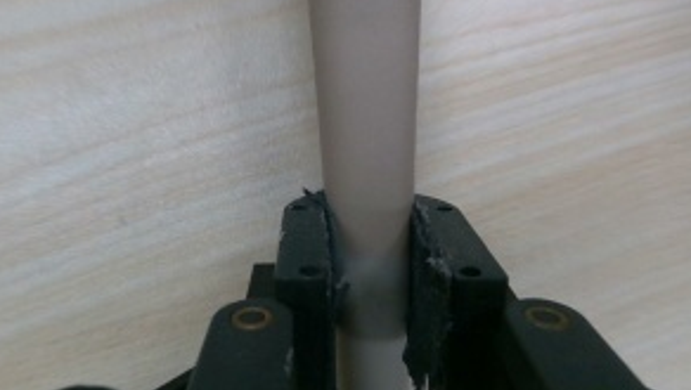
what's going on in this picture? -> a black two-fingered gripper is holding a smooth, greyish-beige cylindrical object over a pale wood-grain surface.
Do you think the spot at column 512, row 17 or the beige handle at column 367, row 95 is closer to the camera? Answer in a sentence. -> In this photo, of the spot at column 512, row 17 and the beige handle at column 367, row 95, the one closer to the camera is the beige handle at column 367, row 95.
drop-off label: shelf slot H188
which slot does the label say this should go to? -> slot H188
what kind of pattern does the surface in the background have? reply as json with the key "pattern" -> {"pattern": "wood grain"}
